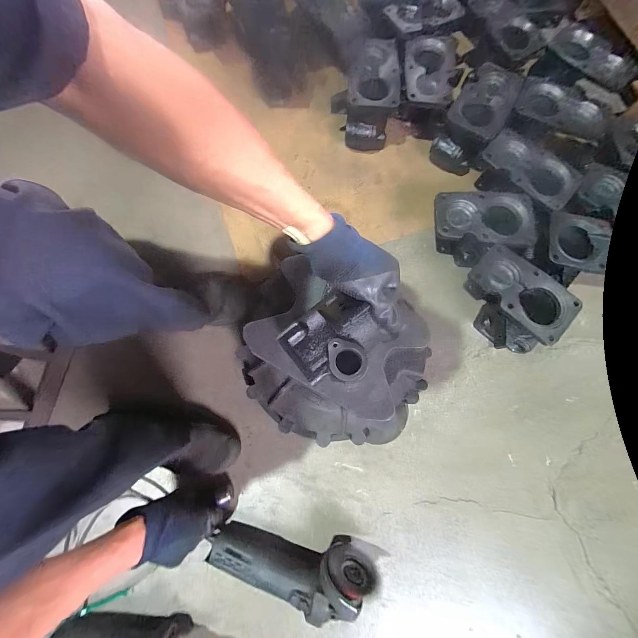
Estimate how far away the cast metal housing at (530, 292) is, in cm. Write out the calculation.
Edges: (470, 271), (559, 339)
True size: about 22.8 cm
Size in the image = sqrt((559 - 470)^2 + (339 - 271)^2) = 112 px
Focal length: about 290 px
Distance from the camera = focal length * true size / size in the image = 290 * 22.8 / 112 = 59.0 cm
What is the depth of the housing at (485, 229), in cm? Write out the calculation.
Edges: (434, 229), (537, 229)
True size: about 22.1 cm
Size in the image = 537 - 434 = 103 px
Distance from the camera = focal length * true size / size in the image = 290 * 22.1 / 103 = 62.2 cm
